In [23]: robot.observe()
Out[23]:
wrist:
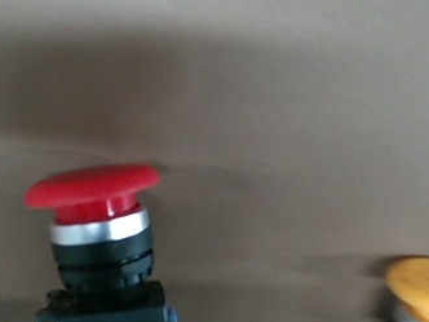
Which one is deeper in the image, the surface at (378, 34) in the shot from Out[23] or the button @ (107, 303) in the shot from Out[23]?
The surface at (378, 34) in the shot from Out[23]

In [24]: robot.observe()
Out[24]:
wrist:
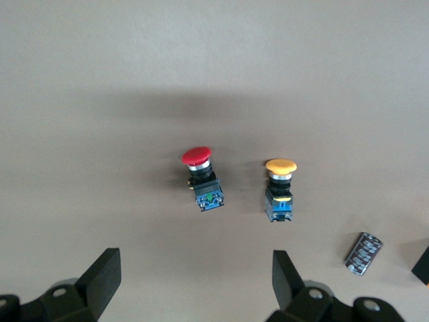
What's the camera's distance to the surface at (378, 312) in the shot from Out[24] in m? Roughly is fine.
0.09 meters

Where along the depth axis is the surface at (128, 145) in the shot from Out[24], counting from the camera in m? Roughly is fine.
0.33 meters

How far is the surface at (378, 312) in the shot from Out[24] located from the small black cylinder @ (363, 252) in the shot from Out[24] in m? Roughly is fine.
0.36 meters

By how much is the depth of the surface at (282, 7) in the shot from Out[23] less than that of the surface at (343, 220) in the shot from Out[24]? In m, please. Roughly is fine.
0.24 meters

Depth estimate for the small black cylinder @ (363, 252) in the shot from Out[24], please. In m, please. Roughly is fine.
0.40 meters

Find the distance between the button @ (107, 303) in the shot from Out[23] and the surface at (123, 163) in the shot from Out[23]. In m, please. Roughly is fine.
0.05 meters

